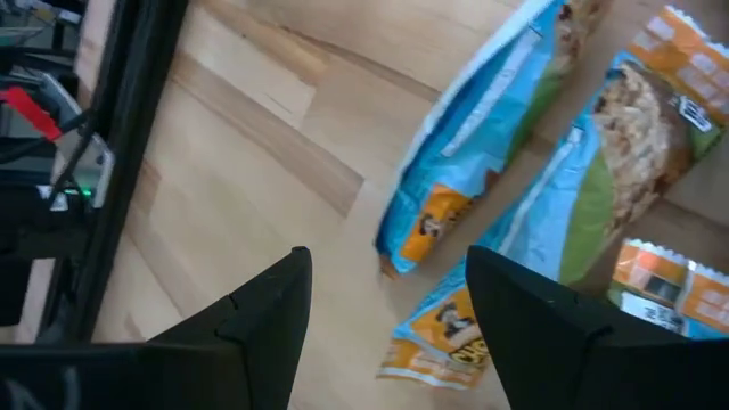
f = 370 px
Q1. What move in the gripper's own frame would carry the fingertips to the orange-labelled bar at 660,284 (cm)?
A1. right 7.5 centimetres, down 0.3 centimetres and back 0.5 centimetres

Q2. Along the approach axis only, how far from the fingertips to the light blue bar at 484,144 (cm)?
A2. about 2.5 centimetres

Q3. left or right for the blue-and-green bar at 592,181
A3. right

Q4. Is the light blue bar at 484,144 found on the right side of the jaws from the camera's view? (yes/no)
A4. yes

